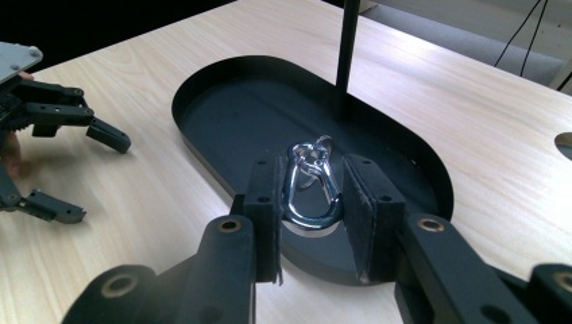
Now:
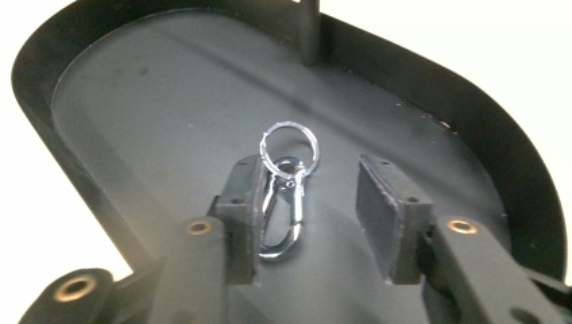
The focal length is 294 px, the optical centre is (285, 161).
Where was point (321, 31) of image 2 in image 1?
[346, 103]
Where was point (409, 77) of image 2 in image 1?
[394, 134]
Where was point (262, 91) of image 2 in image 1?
[308, 133]
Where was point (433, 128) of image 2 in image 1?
[407, 164]
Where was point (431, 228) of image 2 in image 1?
on the gripper
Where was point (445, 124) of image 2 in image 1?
[414, 162]
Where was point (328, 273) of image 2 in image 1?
[343, 230]
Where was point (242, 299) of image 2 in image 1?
[298, 238]
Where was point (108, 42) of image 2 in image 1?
[211, 93]
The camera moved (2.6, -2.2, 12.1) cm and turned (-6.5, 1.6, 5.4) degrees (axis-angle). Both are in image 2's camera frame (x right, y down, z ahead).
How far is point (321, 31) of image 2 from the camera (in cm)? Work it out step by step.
Match in image 1: (346, 103)
Lens distortion: small
Without the rotation = (346, 103) rotated by (6.5, -1.6, -5.4) degrees = (332, 63)
Parallax in y = 63 - 31 = 32 px
Pixels from centre = 63 - 161 = -98 px
Depth = (focal length * move down - pixels from centre * move ahead) / parallax = (294 * (-2.2) - (-98) * 12.1) / 32 = (-646.8 - (-1185.8)) / 32 = 539 / 32 = 16.8 cm
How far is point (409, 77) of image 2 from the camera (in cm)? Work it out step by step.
Match in image 1: (394, 134)
Lens distortion: small
Without the rotation = (394, 134) rotated by (6.5, -1.6, -5.4) degrees = (382, 90)
Parallax in x = 382 - 409 = -27 px
Pixels from centre = 382 - 285 = 97 px
Depth = (focal length * move right - pixels from centre * move ahead) / parallax = (294 * 2.6 - 97 * 12.1) / (-27) = (764.4 - 1173.7) / (-27) = -409.3 / (-27) = 15.2 cm
